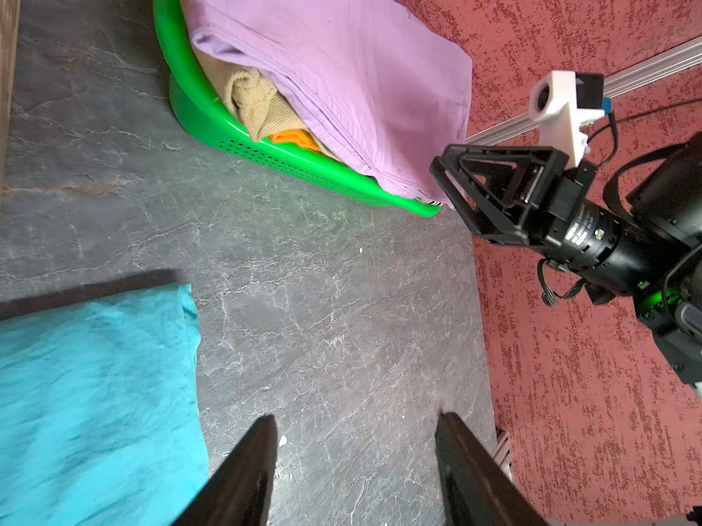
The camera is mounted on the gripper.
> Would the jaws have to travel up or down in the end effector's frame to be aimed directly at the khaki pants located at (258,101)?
Shift up.
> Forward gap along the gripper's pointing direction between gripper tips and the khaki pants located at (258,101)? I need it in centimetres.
About 16.0 centimetres.
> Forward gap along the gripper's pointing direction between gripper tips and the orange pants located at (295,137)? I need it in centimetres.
About 20.4 centimetres.
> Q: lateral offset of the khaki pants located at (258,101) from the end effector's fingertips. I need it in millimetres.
66 millimetres to the left or so.
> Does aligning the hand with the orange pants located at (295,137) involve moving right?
no
